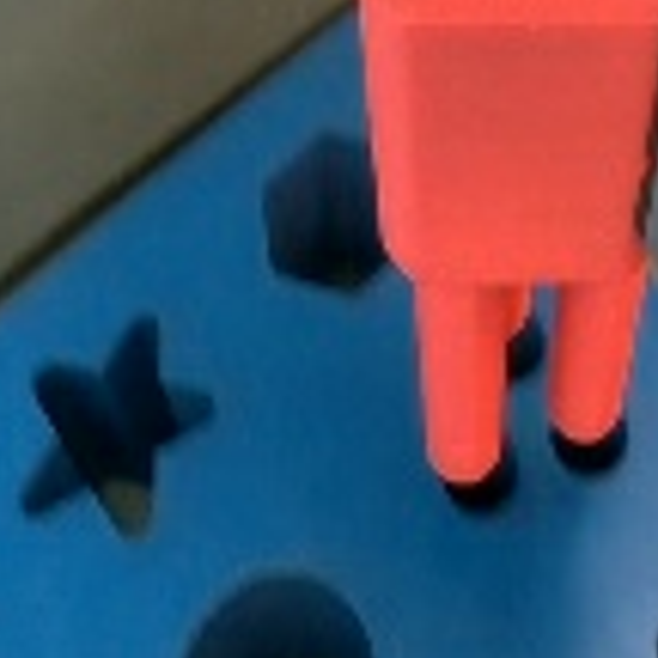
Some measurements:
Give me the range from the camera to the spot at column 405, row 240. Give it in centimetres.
14.2cm
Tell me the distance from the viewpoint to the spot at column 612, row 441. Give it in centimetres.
22.9cm
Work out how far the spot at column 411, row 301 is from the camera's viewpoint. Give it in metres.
0.246m
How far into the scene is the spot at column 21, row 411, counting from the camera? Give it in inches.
9.7in
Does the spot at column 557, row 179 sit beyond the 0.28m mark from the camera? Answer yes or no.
no
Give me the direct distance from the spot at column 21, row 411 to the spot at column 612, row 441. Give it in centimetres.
14.4cm
